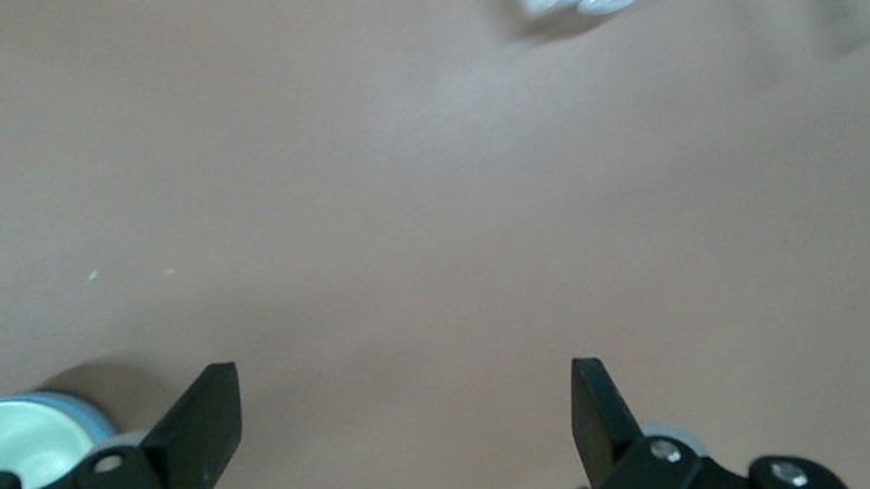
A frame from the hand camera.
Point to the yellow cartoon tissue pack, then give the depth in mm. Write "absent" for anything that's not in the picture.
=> absent
Does this frame include the blue bowl?
=> Yes.
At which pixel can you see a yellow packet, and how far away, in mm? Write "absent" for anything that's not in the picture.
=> absent
